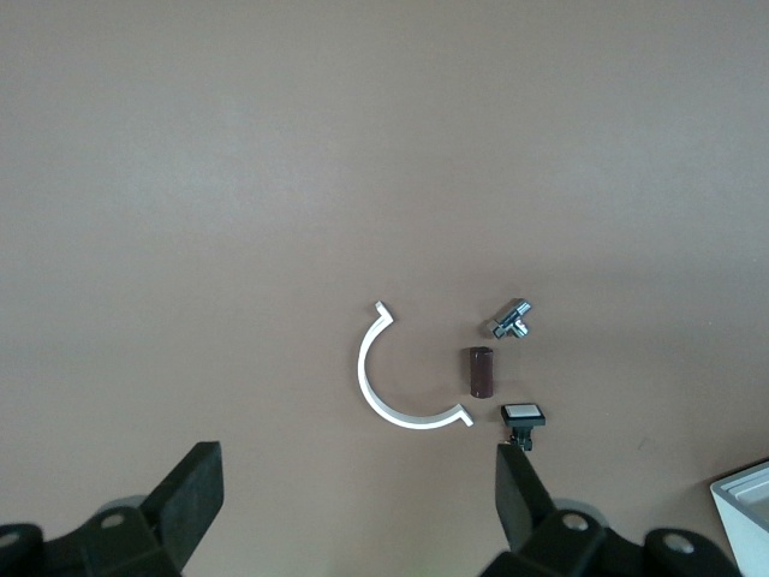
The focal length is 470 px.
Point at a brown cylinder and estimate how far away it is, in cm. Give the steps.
Position in the image: (482, 355)
Edge pixels: (481, 346), (481, 397)
Size in the image = 397 - 346 = 51 px
Actual size ~ 6.5 cm
Distance from the camera = focal length * actual size / size in the image = 470 * 6.5 / 51 = 59.9 cm
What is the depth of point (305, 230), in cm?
58.5
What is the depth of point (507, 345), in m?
0.61
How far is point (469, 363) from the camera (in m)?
0.61
